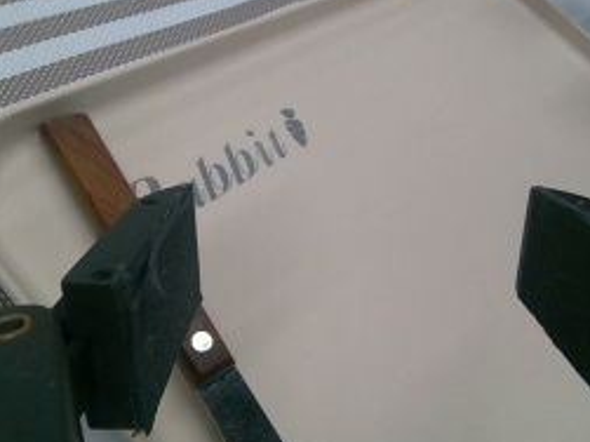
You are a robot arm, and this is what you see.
- measured depth of the spot at (168, 78): 20 centimeters
- the spot at (168, 62) depth value: 20 centimeters
- distance the spot at (17, 144) to the spot at (168, 78): 6 centimeters
- the spot at (257, 283) z-depth: 17 centimeters
- deeper object, the spot at (116, 269) vs the spot at (36, 252): the spot at (36, 252)
